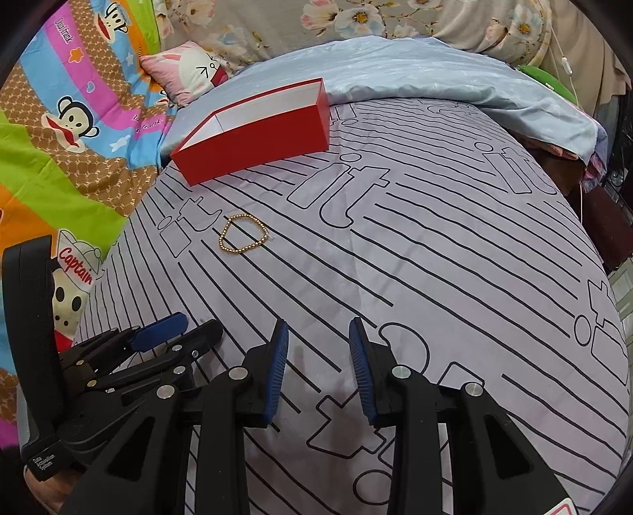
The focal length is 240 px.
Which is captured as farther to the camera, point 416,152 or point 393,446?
point 416,152

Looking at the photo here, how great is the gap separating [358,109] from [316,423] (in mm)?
439

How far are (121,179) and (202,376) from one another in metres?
0.544

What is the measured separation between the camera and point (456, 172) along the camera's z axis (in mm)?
217

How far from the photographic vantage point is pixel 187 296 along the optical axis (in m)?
0.213

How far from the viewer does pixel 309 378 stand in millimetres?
147

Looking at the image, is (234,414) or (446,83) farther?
(446,83)

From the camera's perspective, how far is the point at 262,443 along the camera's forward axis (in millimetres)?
125

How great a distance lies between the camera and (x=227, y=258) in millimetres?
226

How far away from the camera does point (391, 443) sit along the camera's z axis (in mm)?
110

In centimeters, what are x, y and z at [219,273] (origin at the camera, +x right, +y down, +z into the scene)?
(-9.2, 0.7, 21.8)

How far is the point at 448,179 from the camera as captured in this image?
0.214 m

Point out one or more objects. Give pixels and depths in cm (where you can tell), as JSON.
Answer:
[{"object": "pink bunny pillow", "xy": [190, 71]}, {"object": "colourful cartoon blanket", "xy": [67, 131]}, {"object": "light blue quilt", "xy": [435, 75], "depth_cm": 36.6}]

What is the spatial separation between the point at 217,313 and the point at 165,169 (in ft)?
1.421

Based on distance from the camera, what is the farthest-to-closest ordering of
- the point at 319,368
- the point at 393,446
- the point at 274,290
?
the point at 274,290, the point at 319,368, the point at 393,446

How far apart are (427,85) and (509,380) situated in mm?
482

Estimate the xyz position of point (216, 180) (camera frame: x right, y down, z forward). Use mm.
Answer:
(-150, -127, 325)

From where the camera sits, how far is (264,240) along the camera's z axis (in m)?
0.225
